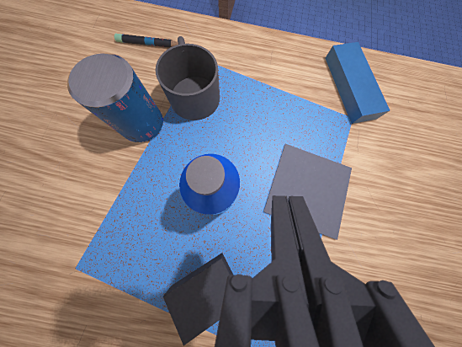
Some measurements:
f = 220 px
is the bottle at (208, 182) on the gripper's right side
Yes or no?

no

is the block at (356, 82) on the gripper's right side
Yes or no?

yes

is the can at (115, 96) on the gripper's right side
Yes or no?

no

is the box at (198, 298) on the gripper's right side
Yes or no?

no

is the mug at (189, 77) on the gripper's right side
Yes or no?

no

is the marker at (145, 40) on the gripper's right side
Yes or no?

no

